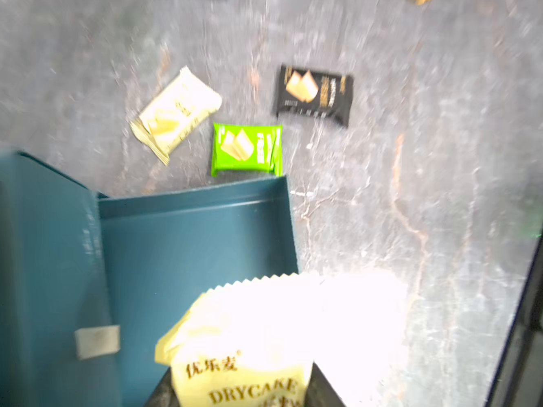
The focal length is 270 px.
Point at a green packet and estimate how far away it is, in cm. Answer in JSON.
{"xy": [246, 147], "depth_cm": 27.5}
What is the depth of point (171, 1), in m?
0.310
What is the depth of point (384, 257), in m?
0.278
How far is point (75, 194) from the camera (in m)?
0.173
